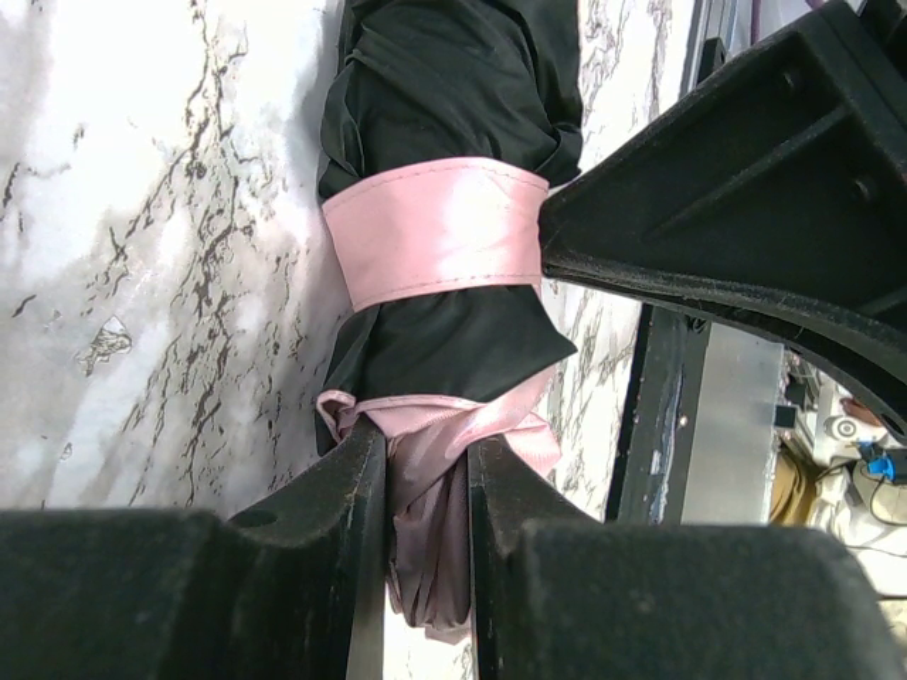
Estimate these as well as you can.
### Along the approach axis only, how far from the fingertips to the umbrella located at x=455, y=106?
Approximately 44 millimeters.

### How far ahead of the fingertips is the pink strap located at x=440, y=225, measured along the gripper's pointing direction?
Approximately 20 millimeters.

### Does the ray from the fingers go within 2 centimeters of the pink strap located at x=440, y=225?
Nope.

